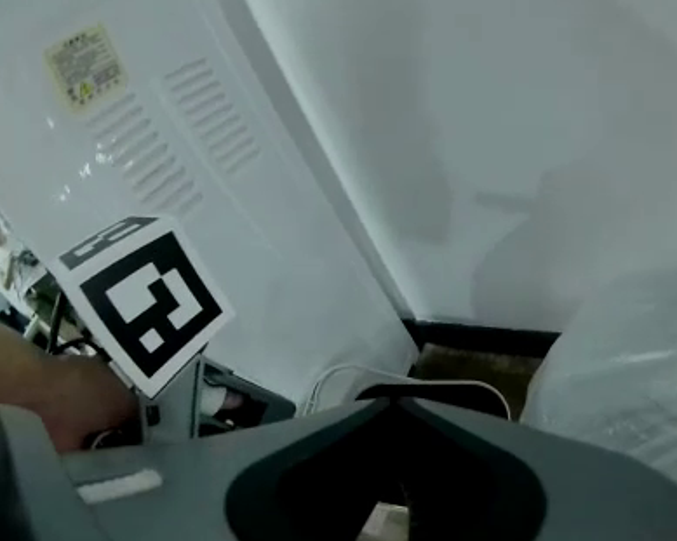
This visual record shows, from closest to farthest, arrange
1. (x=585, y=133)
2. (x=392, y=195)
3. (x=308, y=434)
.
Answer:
(x=308, y=434), (x=585, y=133), (x=392, y=195)

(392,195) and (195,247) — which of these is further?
(392,195)

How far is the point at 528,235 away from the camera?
263 millimetres

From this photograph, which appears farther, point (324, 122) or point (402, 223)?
point (402, 223)

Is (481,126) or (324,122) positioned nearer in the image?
(481,126)

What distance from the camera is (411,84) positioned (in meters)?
0.217

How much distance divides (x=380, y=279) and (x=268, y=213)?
0.767 feet

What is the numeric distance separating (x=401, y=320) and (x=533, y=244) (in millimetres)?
324

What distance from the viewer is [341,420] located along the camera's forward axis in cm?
8.9

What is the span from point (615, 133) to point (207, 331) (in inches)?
13.26

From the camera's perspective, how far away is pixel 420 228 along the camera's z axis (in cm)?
35.3

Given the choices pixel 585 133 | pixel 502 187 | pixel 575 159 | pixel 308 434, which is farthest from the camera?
pixel 502 187

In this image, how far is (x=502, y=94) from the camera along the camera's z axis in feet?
0.582

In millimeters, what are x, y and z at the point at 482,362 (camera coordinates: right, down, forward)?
(301, 201, 485)

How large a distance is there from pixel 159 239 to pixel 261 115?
0.708 feet

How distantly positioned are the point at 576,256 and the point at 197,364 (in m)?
0.384

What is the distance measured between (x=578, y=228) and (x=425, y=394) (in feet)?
1.007

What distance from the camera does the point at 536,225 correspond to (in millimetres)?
246

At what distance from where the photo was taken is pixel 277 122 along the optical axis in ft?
0.943

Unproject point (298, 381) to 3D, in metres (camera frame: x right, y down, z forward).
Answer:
(-0.057, 0.147, 0.341)

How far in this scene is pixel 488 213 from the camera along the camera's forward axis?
0.274 meters

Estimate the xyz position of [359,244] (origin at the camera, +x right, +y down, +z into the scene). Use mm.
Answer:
(32, -41, 411)

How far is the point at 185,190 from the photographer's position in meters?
0.232
